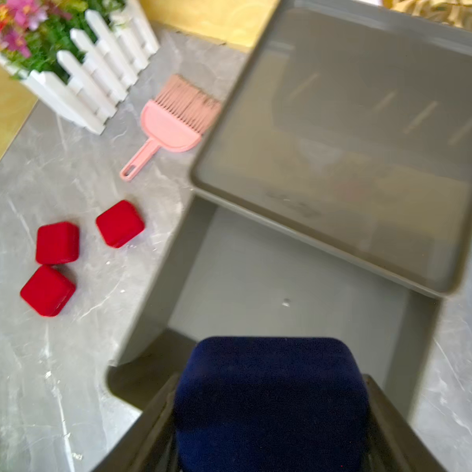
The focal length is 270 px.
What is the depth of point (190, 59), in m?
0.502
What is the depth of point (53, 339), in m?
0.396
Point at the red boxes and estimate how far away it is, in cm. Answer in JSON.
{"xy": [57, 243], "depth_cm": 40.9}
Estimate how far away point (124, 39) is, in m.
0.454
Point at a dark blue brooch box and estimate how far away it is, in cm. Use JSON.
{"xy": [269, 376], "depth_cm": 7.7}
